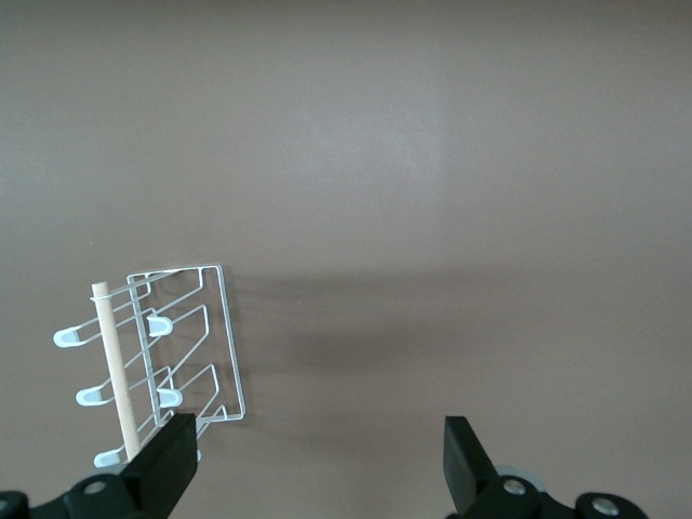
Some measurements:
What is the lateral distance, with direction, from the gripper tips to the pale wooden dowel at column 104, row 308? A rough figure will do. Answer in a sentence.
The off-center distance of the pale wooden dowel at column 104, row 308 from the gripper centerline is 24 cm left.
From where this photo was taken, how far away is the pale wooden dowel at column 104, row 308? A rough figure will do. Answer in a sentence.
From the viewpoint of this photo, the pale wooden dowel at column 104, row 308 is 42 cm away.
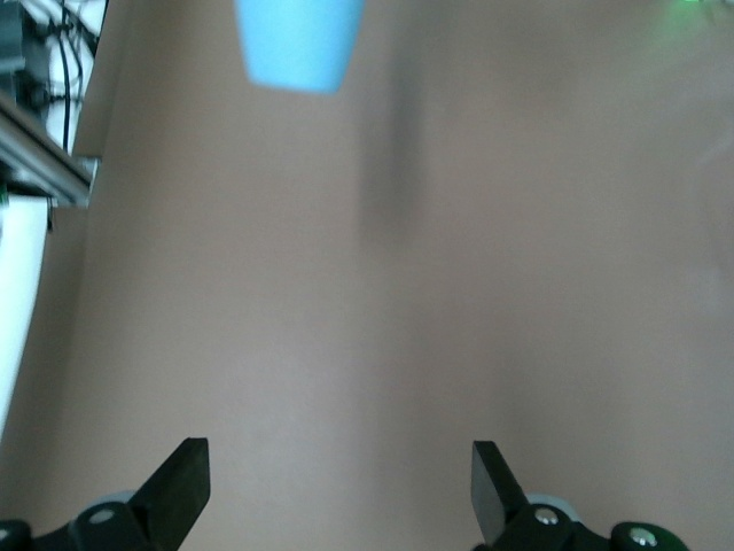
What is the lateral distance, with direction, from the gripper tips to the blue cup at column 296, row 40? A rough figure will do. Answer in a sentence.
The off-center distance of the blue cup at column 296, row 40 from the gripper centerline is 4 cm left.
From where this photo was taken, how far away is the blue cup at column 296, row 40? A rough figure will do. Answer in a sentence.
From the viewpoint of this photo, the blue cup at column 296, row 40 is 30 cm away.
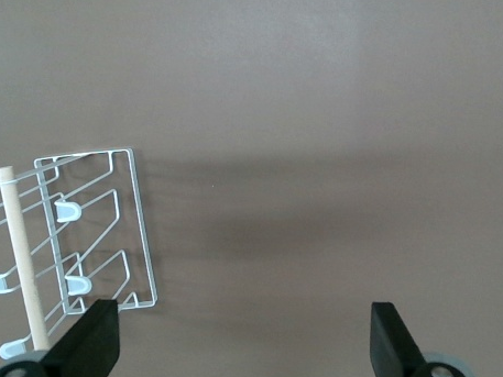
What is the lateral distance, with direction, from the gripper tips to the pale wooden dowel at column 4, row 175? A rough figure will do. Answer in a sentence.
The off-center distance of the pale wooden dowel at column 4, row 175 from the gripper centerline is 25 cm left.
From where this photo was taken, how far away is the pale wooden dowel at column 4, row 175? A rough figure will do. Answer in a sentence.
From the viewpoint of this photo, the pale wooden dowel at column 4, row 175 is 41 cm away.
